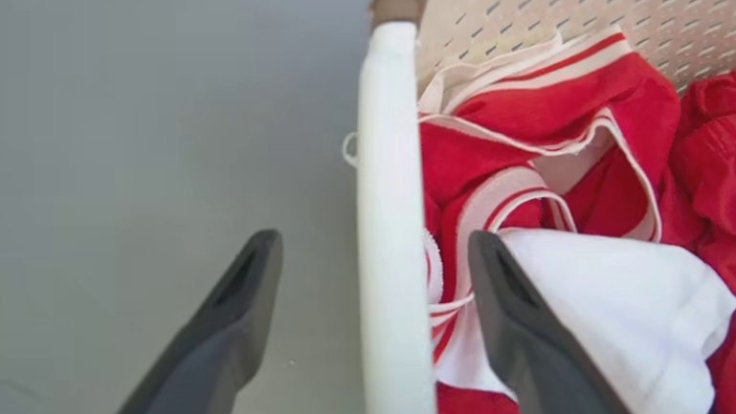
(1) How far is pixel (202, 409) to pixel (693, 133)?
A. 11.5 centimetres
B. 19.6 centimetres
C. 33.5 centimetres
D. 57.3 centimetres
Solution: B. 19.6 centimetres
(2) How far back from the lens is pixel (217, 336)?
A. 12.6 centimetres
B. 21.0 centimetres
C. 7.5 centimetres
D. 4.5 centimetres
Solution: C. 7.5 centimetres
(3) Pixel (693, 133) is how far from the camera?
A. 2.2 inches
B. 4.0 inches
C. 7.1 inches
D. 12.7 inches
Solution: C. 7.1 inches
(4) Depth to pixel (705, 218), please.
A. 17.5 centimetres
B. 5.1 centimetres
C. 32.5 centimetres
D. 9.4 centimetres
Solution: A. 17.5 centimetres
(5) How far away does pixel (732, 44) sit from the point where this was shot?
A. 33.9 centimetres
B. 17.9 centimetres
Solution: B. 17.9 centimetres
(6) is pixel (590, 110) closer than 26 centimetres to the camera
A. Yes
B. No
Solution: A. Yes
